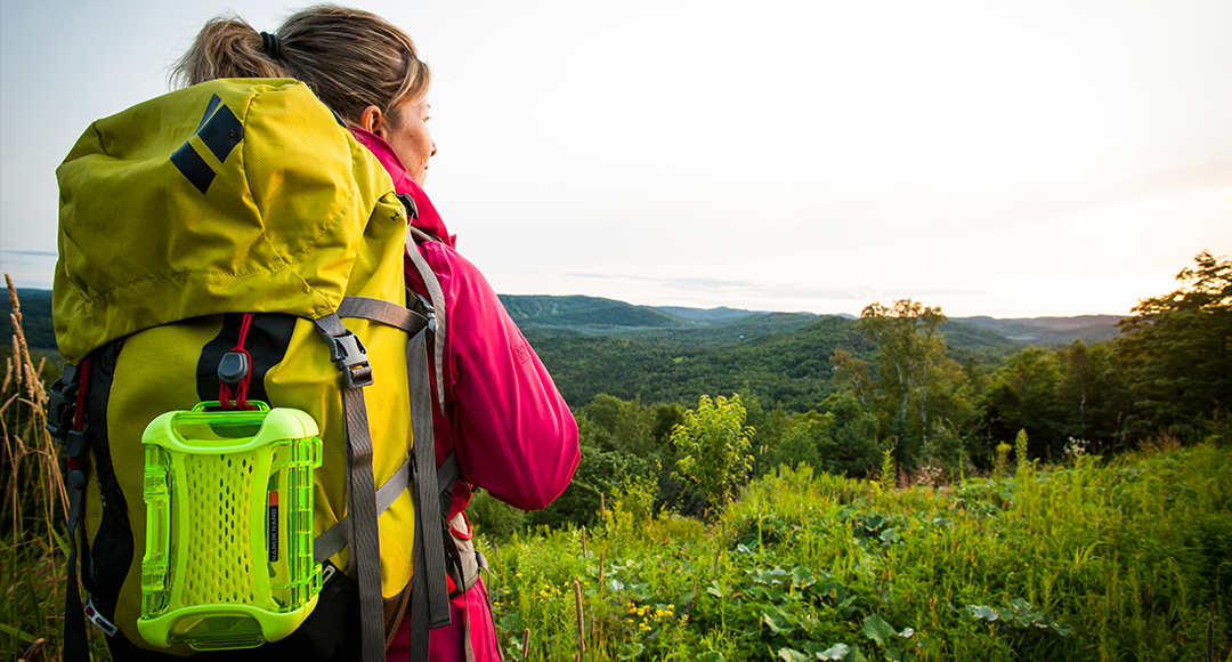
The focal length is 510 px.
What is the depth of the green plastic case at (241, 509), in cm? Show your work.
Edges: (216, 401), (216, 650)
Real size ≈ 31.6 cm
Size in pixels = 650 - 401 = 249 px
Distance from the camera = focal length · real size / size in pixels = 510 · 31.6 / 249 = 64.7 cm
